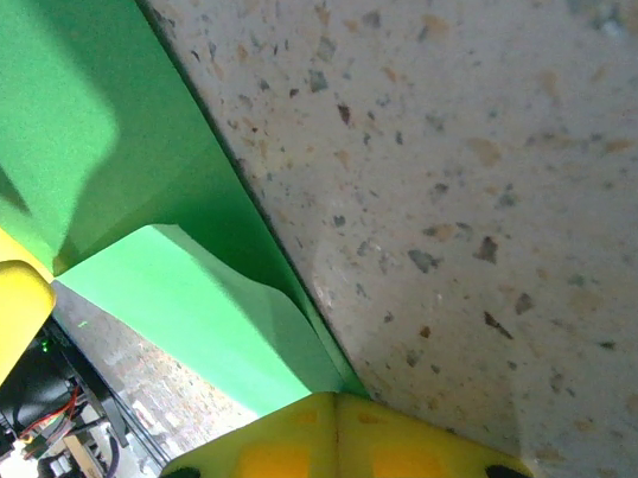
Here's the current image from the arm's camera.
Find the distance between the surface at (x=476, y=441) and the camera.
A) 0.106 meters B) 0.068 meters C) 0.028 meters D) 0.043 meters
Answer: B) 0.068 meters
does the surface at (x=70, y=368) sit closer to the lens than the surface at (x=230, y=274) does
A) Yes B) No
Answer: B) No
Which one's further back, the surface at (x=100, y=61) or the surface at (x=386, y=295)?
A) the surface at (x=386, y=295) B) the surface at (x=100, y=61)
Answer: B) the surface at (x=100, y=61)
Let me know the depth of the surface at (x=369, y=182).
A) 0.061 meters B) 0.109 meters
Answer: A) 0.061 meters
